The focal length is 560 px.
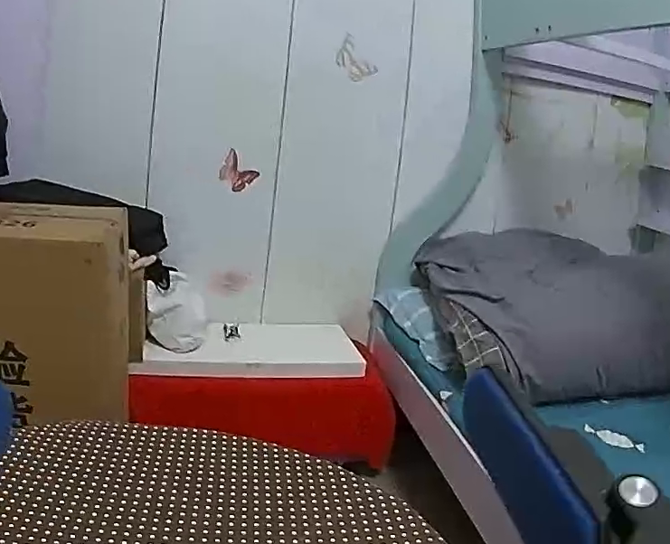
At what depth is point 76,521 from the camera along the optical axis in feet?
1.46

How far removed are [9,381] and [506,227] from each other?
5.468ft

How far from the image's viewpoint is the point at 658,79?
1.92 metres

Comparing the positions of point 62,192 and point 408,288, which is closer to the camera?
point 62,192

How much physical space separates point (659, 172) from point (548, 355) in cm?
120.3

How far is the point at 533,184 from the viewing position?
194.9cm

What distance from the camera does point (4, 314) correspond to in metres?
0.95

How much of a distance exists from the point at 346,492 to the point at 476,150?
150.9cm

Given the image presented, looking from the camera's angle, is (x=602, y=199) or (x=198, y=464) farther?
(x=602, y=199)

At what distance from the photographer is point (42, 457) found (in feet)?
1.72

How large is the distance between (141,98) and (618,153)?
5.918 ft

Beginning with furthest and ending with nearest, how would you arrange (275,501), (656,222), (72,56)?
(656,222), (72,56), (275,501)

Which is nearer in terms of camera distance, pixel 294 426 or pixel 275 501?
pixel 275 501

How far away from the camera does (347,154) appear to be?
1768 mm

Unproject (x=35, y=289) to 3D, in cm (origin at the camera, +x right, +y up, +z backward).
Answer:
(-56.7, -4.3, -95.3)

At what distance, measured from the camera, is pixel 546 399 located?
4.416 feet

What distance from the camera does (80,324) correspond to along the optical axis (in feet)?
3.29

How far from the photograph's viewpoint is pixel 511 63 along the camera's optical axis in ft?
5.80

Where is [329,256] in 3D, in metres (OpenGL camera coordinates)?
(-0.018, 0.052, -1.849)

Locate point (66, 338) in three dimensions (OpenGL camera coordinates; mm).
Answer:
(-523, -141, -1002)

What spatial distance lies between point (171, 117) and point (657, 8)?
1.38 metres

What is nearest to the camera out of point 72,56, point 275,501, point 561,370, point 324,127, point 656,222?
point 275,501

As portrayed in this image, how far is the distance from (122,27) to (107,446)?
136.8 cm
